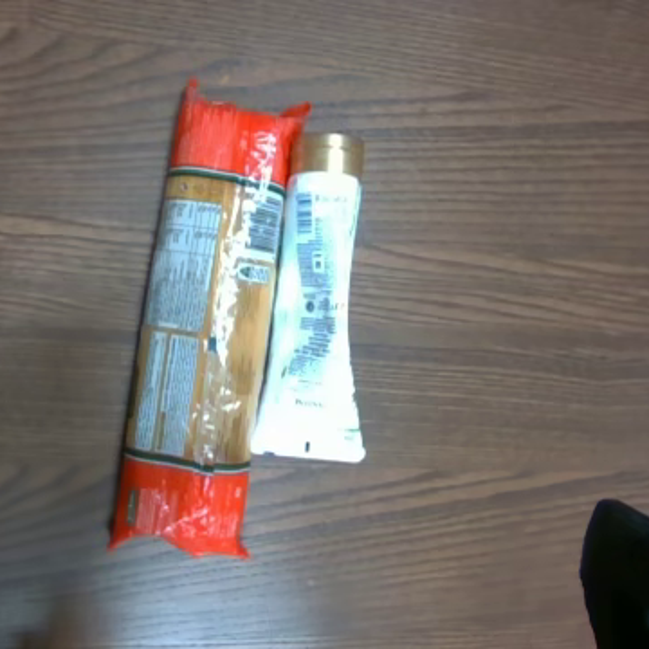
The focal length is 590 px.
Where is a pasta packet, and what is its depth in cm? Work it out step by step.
Position in the image: (182, 493)
Endpoints: (178, 547), (240, 108)
Span in the image = sqrt((240 - 178)**2 + (547 - 108)**2) = 443 px
True span ~ 27.7 cm
Distance = focal length * true span / span in the image = 590 * 27.7 / 443 = 36.9 cm
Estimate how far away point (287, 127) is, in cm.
37.0
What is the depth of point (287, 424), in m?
0.385
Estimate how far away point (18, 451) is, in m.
0.380
